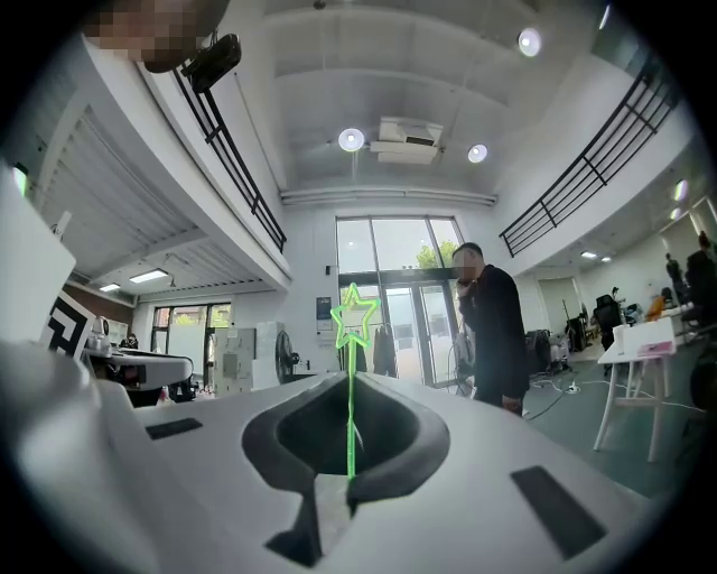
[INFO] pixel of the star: (355, 315)
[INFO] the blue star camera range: not in view
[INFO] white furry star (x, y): white furry star not visible
